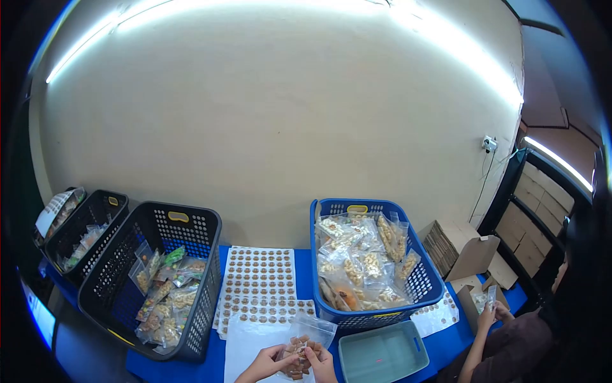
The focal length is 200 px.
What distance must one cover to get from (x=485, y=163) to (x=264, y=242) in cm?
139.9

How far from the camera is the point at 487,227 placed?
116.8 centimetres

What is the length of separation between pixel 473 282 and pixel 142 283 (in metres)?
1.78

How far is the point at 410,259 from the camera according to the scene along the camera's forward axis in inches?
26.81

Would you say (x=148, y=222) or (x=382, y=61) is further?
(x=148, y=222)

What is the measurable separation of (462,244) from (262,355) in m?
1.12

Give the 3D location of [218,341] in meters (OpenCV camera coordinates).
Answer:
(-0.334, 0.539, 0.506)

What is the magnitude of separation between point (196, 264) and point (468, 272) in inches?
58.67

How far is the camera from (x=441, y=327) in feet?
2.00

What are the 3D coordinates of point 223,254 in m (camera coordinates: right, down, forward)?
(-0.439, 0.306, 0.903)

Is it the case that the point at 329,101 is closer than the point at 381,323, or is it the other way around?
the point at 381,323

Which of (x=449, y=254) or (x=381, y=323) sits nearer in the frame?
(x=381, y=323)

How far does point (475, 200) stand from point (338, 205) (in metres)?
1.04

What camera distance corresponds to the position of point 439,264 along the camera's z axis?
0.94 meters

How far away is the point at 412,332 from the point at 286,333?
19.62 inches

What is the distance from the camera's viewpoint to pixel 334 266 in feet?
2.07

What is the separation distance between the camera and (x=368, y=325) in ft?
1.76

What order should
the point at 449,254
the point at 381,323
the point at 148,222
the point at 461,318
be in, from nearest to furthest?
the point at 381,323, the point at 461,318, the point at 449,254, the point at 148,222

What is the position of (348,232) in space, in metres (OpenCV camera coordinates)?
(0.151, 0.150, 0.744)

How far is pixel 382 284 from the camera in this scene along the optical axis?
0.64 metres

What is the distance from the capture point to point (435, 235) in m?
1.04

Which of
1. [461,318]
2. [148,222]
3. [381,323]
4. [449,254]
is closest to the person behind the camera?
[381,323]

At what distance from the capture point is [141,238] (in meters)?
0.59
